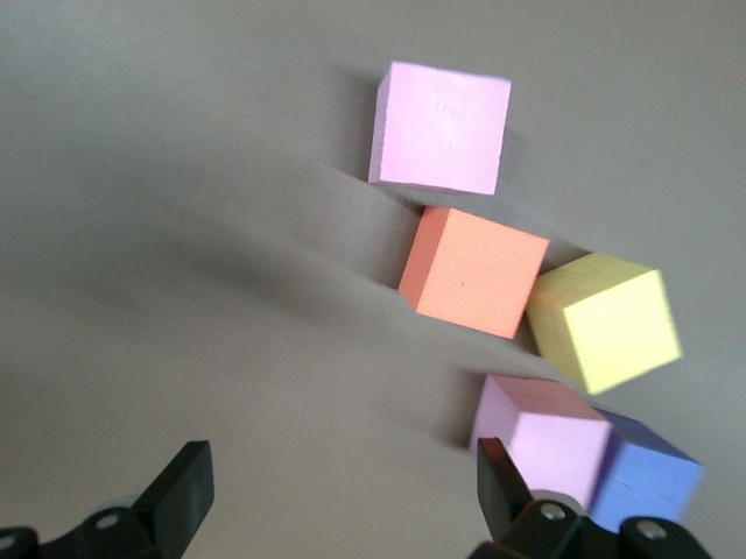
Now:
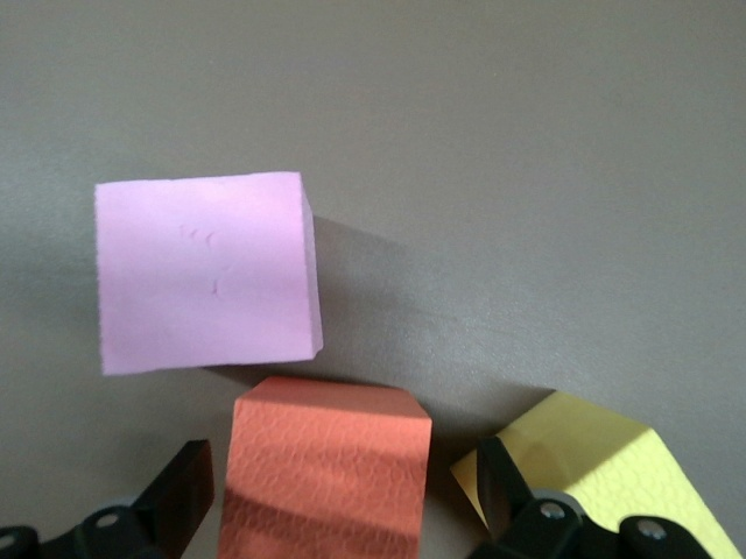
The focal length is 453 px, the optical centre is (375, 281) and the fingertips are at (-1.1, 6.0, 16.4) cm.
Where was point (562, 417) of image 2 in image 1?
[597, 264]
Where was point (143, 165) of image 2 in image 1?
[371, 45]
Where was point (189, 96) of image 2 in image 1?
out of view
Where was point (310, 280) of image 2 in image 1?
[500, 149]
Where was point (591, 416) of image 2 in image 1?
[617, 264]
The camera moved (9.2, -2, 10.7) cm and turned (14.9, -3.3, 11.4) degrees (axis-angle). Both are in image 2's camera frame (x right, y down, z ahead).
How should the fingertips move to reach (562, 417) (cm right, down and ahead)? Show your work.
Match in image 1: (597, 264)
Lens distortion: small
Without the rotation = (597, 264) rotated by (-14.9, 3.3, -11.4) degrees = (637, 335)
Shift in y = 335 − 417 = -82 px
Pixels from centre = 335 − 281 = 54 px
Depth = (focal length × move down − pixels from centre × move ahead) ÷ shift = (453 × (-2) − 54 × 10.7) ÷ (-82) = (-906 − 577.8) ÷ (-82) = -1483.8 ÷ (-82) = 18.1 cm
Right of the camera = (x − centre x) × depth ÷ focal length = (562 − 375) × 18.1 ÷ 453 = 7.5 cm
Down from the camera = (y − centre y) × depth ÷ focal length = (417 − 281) × 18.1 ÷ 453 = 5.4 cm
From the fingertips = (right, down, depth) − fingertips = (7.5, 5.4, 18.1) − (-1.1, 6.0, 16.4) = (8.6, -0.6, 1.7) cm
Between the fingers? no
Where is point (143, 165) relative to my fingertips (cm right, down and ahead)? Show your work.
Match in image 1: (371, 45)
Lens distortion: small
Without the rotation = (371, 45) rotated by (-14.9, 3.3, -11.4) degrees = (365, 181)
Shift in x = 365 − 143 = 222 px
Pixels from centre = 365 − 375 = -10 px
Depth = (focal length × move right − pixels from centre × move ahead) ÷ shift = (453 × 9.2 − (-10) × 10.7) ÷ 222 = (4167.6 − (-107)) ÷ 222 = 4274.6 ÷ 222 = 19.3 cm
Right of the camera = (x − centre x) × depth ÷ focal length = (143 − 375) × 19.3 ÷ 453 = -9.9 cm
Down from the camera = (y − centre y) × depth ÷ focal length = (165 − 281) × 19.3 ÷ 453 = -4.9 cm
From the fingertips = (right, down, depth) − fingertips = (-9.9, -4.9, 19.3) − (-1.1, 6.0, 16.4) = (-8.8, -10.9, 2.9) cm
Between the fingers? no
